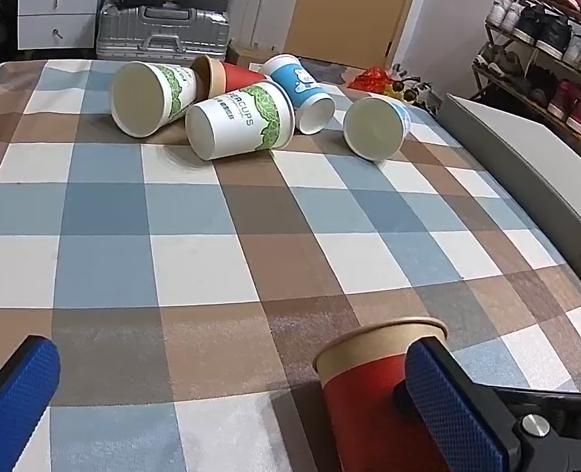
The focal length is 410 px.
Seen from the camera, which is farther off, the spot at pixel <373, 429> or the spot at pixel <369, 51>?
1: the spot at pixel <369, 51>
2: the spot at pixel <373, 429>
1
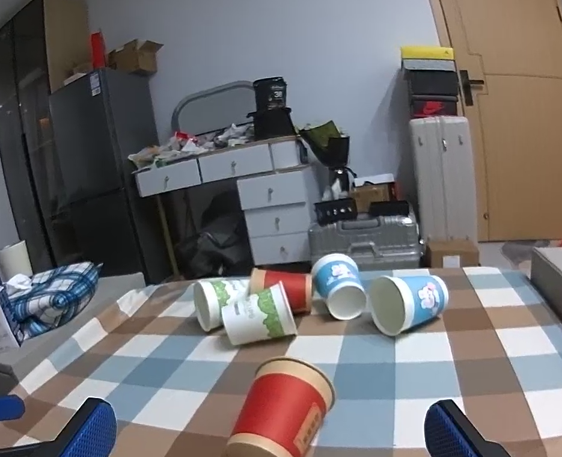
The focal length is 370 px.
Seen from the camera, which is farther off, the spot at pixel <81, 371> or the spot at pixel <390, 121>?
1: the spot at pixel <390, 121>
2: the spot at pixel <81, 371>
1
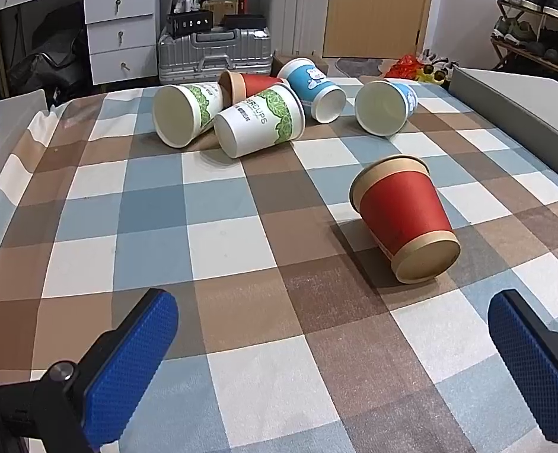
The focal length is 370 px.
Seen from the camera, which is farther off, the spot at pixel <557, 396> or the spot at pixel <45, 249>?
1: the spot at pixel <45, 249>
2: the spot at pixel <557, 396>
1
